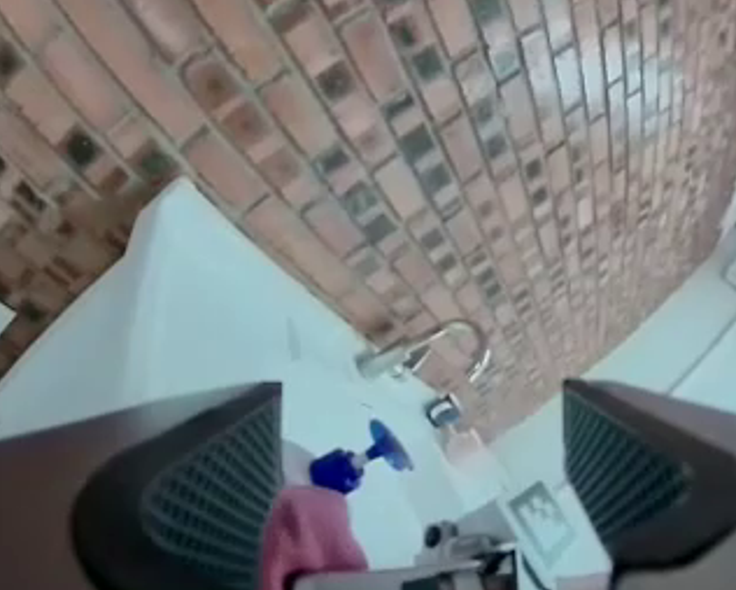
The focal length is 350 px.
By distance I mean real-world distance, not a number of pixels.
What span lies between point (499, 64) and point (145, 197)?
0.541 m

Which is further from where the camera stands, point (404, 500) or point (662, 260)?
point (662, 260)

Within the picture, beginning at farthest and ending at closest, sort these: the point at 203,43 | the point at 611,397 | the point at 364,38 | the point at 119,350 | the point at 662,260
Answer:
the point at 662,260 → the point at 364,38 → the point at 203,43 → the point at 119,350 → the point at 611,397

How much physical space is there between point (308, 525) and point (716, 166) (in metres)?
1.613

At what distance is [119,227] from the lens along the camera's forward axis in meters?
0.444

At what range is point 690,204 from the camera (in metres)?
0.972

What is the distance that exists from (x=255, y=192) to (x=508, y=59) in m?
0.428

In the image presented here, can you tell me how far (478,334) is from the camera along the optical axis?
25.85 inches

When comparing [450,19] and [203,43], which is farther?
[450,19]

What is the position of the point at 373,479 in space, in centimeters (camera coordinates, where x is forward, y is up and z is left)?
(59.1, -31.5, -0.3)

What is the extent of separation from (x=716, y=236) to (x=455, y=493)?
1.938 metres

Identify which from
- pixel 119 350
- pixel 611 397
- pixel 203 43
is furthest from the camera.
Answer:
pixel 203 43

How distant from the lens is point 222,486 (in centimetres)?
7.3

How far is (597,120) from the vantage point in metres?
0.558

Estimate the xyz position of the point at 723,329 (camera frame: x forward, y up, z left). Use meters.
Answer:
(1.376, -0.302, -1.902)

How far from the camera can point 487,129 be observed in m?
0.505

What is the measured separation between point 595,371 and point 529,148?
1.598 m

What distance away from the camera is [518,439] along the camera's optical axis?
1.706 meters

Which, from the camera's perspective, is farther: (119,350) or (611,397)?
(119,350)

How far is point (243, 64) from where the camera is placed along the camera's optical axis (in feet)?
1.143

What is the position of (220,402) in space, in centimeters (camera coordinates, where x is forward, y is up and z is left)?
(8.0, -2.5, 3.4)

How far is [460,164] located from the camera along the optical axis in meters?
0.538

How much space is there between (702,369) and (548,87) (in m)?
1.833
